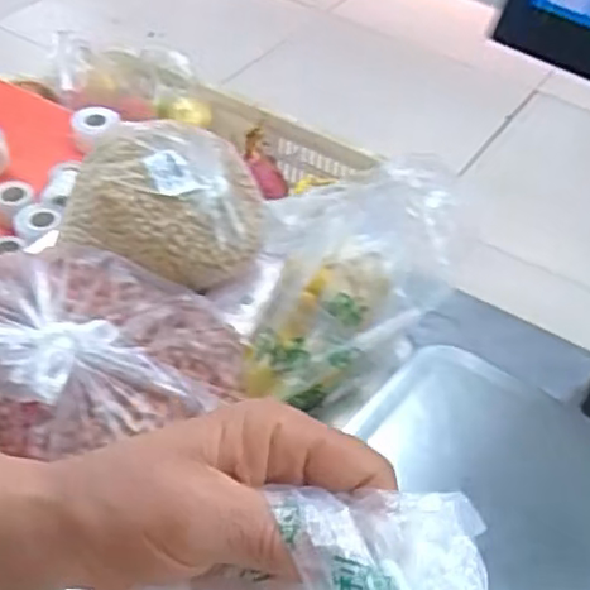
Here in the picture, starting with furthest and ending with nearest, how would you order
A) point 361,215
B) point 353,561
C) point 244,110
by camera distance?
1. point 244,110
2. point 361,215
3. point 353,561

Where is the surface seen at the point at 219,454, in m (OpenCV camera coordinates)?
(-0.025, 0.053, 0.268)

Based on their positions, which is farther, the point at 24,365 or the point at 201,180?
the point at 201,180

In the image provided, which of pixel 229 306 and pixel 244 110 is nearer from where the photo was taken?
pixel 229 306

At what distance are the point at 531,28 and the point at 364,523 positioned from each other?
28.7cm

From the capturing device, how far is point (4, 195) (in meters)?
0.904

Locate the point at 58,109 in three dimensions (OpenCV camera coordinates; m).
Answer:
(-0.298, -0.232, 1.064)

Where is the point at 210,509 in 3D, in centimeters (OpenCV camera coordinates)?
(-2.6, 6.7, 24.8)

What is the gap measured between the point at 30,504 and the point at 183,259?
0.432 meters

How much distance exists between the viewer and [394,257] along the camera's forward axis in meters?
0.697

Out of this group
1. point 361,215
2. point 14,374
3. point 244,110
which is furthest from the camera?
point 244,110

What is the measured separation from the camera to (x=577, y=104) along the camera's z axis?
2733mm

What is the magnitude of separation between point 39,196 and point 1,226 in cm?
5.4

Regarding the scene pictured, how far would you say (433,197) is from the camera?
0.668 metres

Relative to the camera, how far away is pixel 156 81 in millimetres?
1535

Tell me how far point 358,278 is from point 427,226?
7.1 centimetres

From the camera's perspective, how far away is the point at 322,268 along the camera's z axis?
680 mm

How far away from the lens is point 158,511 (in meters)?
0.249

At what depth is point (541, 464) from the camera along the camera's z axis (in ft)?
1.975

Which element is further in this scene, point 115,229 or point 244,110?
point 244,110

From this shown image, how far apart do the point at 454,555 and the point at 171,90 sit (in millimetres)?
1386

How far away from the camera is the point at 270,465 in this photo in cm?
26.8

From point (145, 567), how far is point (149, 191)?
0.469 m
